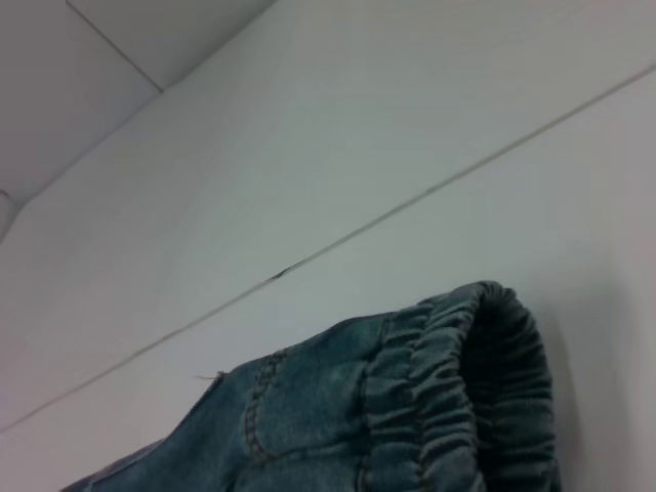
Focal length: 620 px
<question>Please verify whether the lens is less than 14 cm from the spot at pixel (532, 163). Answer in JSON.</question>
<answer>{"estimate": false}</answer>
<question>Camera distance of the spot at pixel (263, 251)? Measure in cm. Answer in JSON.</question>
<answer>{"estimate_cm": 44.5}</answer>
<question>If you stretched a string from the spot at pixel (263, 251) straight to the spot at pixel (532, 163), how long would it be? Measure in cm. Answer in JSON.</question>
<answer>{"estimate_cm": 20.4}</answer>
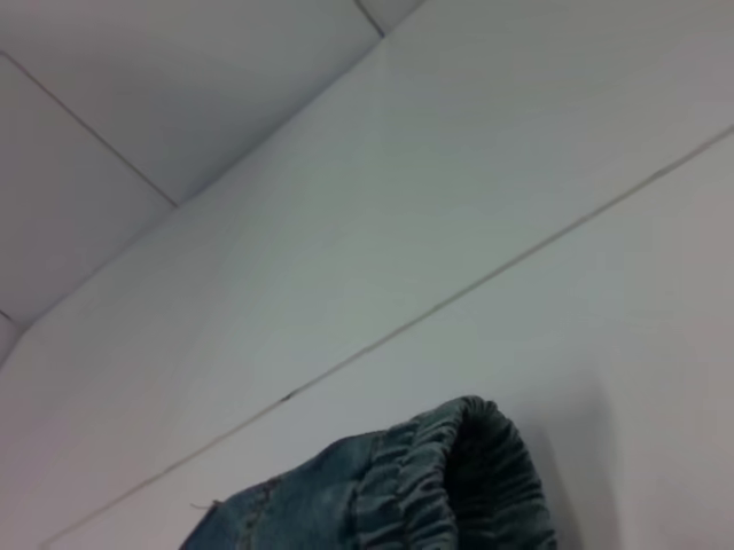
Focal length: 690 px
<question>Please verify whether the lens is less than 18 cm from the gathered waistband at (460, 482). Answer in JSON.</question>
<answer>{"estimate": false}</answer>
<question>Camera distance of the spot at pixel (674, 139)? Measure in cm. Answer in JSON.</question>
<answer>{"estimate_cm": 35.4}</answer>
<question>If you stretched a string from the spot at pixel (203, 138) straight to the gathered waistband at (460, 482), how long would it be? Measure in cm. Answer in JSON.</question>
<answer>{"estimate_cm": 77.7}</answer>
